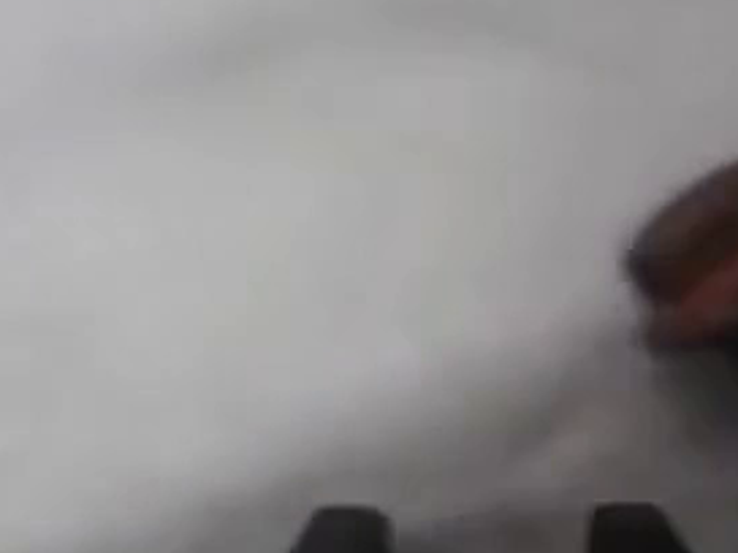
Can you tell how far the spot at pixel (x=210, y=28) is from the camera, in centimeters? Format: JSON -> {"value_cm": 13.3}
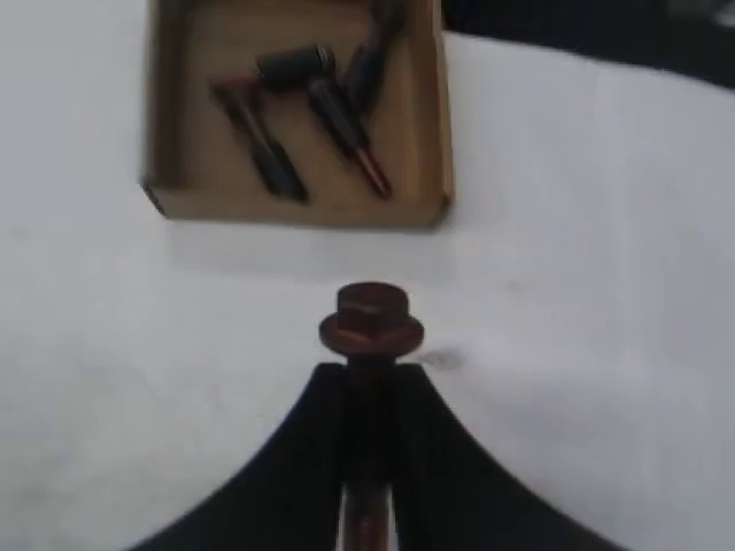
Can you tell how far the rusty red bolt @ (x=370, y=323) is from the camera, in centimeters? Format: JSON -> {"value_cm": 10.2}
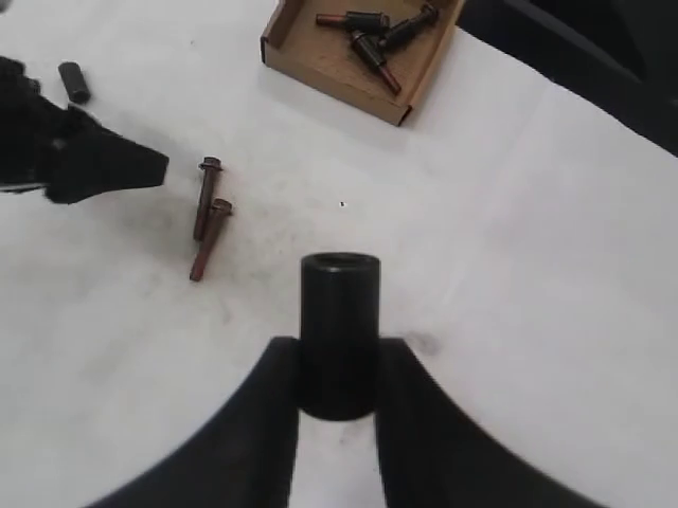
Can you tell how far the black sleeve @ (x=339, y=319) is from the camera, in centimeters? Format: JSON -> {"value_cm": 11.0}
